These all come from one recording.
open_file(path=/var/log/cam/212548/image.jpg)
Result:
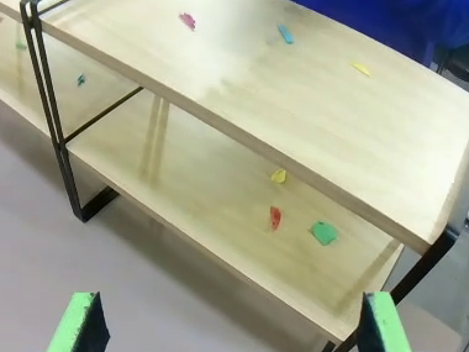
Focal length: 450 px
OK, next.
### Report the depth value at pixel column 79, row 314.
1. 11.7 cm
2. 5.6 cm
1

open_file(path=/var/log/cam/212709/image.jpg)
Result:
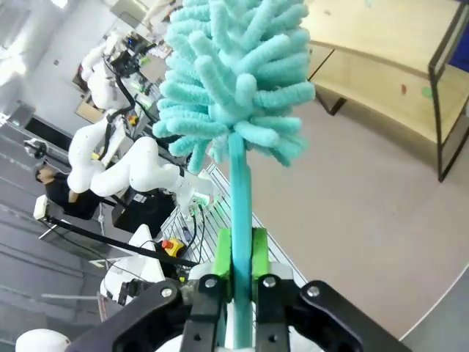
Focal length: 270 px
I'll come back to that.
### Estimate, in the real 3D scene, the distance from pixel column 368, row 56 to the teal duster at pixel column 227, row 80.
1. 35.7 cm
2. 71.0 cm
1

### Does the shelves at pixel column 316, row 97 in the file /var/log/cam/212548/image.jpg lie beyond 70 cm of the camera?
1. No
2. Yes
1

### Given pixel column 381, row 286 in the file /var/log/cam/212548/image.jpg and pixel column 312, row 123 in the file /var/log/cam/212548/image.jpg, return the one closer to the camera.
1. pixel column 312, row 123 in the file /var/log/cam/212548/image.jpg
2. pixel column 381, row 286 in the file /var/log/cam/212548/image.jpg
1

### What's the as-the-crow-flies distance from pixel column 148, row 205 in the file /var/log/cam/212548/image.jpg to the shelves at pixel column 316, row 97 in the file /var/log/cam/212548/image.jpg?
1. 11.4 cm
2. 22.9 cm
2

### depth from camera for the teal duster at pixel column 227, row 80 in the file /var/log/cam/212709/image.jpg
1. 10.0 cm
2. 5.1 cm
1

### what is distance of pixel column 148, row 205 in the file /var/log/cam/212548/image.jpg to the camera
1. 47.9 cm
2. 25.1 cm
1

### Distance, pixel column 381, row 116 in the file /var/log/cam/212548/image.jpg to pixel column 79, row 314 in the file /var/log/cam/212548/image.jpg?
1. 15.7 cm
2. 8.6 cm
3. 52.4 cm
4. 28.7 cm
4

